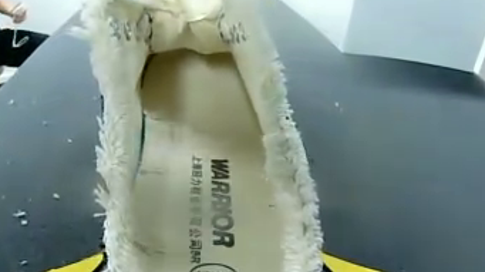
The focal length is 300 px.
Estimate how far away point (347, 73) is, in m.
0.280
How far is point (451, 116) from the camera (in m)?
0.239
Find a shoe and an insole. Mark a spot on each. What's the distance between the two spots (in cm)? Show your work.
Shoe: at (206, 192), depth ≈ 12.6 cm
Insole: at (206, 225), depth ≈ 11.6 cm
Difference in the image plane ≈ 1.2 cm
Depth difference = 12.6 - 11.6 = 1.0 cm
Straight-line distance = sqrt(difference in the image plane^2 + depth difference^2) = sqrt(1.2^2 + 1.0^2) = 1.6 cm
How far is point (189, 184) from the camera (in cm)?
12.9
